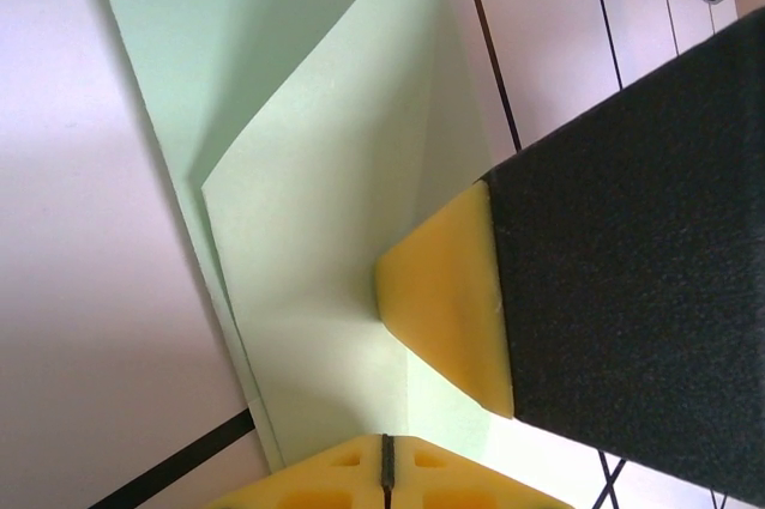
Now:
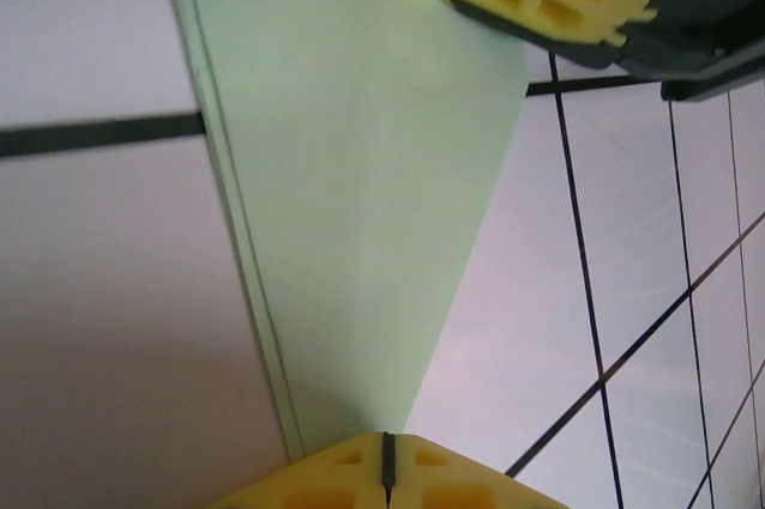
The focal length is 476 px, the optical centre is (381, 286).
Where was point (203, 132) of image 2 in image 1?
[247, 430]
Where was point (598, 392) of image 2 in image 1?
[608, 496]
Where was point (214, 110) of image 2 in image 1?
[253, 406]
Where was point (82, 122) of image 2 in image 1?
[150, 471]
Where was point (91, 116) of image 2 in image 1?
[157, 462]
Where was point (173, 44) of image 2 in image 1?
[214, 366]
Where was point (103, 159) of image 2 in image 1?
[170, 495]
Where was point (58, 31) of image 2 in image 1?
[124, 402]
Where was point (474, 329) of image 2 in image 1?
hidden
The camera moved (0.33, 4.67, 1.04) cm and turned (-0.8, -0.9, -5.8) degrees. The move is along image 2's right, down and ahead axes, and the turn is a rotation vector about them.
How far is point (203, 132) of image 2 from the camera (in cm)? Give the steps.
Same point in image 1: (247, 430)
Lens distortion: small
Corrected for the turn = (247, 430) rotated by (0.8, 0.9, 5.8) degrees = (242, 408)
Shift in y = 408 - 132 = 276 px
Pixels from centre = 408 - 286 = 122 px
Depth = (focal length · move down - pixels from centre · move ahead) / shift = (476 · 4.67 - 122 · 1.04) / 276 = (2222.92 - 126.88) / 276 = 2096.04 / 276 = 7.6 cm
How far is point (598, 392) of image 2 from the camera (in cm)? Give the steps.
Same point in image 1: (608, 496)
Lens distortion: small
Corrected for the turn = (608, 496) rotated by (0.8, 0.9, 5.8) degrees = (594, 512)
Shift in y = 512 - 392 = 120 px
Pixels from centre = 512 - 286 = 226 px
Depth = (focal length · move down - pixels from centre · move ahead) / shift = (476 · 4.67 - 226 · 1.04) / 120 = (2222.92 - 235.04) / 120 = 1987.88 / 120 = 16.6 cm
